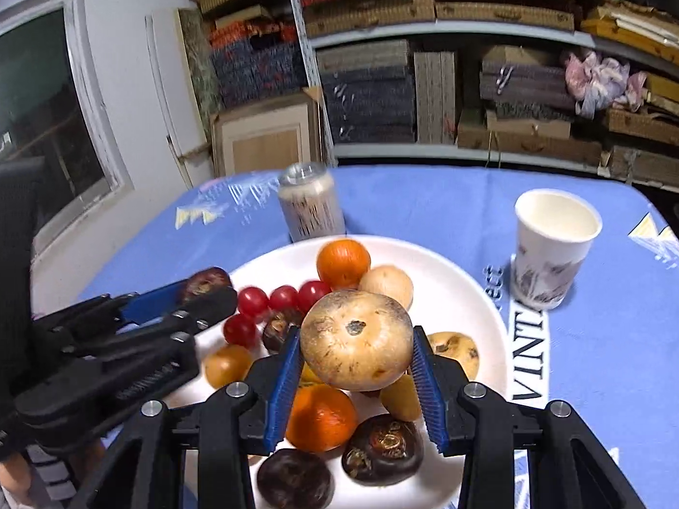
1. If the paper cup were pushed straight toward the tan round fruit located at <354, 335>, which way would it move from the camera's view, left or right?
left
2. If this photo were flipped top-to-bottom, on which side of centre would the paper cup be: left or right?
right
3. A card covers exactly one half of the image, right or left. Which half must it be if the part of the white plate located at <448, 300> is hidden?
right
